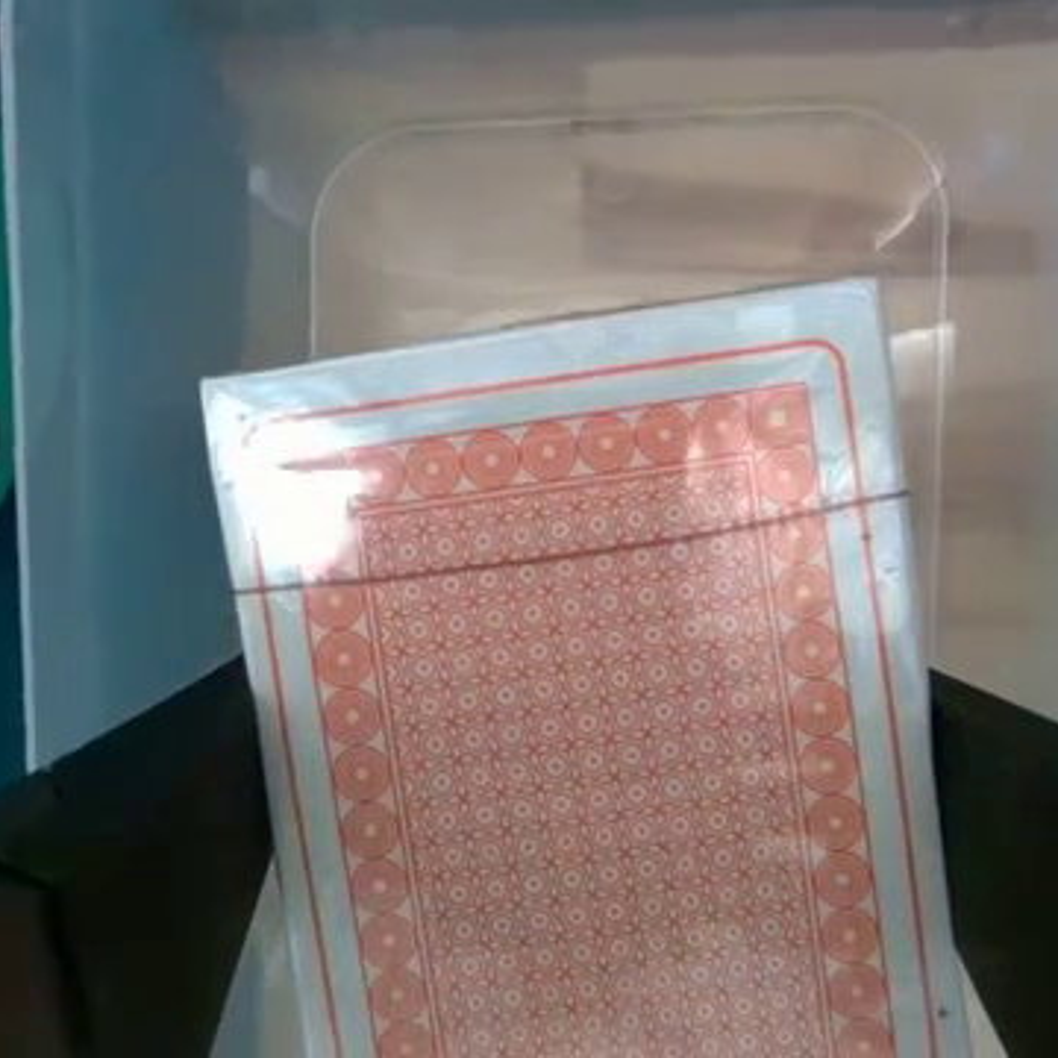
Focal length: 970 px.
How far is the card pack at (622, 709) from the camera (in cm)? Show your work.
Actual size ≈ 6.4 cm
Opposite edges: (267, 760), (924, 666)
Apparent size = √((924 - 267)² + (760 - 666)²) = 664 px
Distance = focal length × actual size / apparent size = 970 × 6.4 / 664 = 9.3 cm
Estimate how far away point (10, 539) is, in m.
0.207
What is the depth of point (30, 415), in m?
0.123
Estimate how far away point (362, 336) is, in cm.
19.1
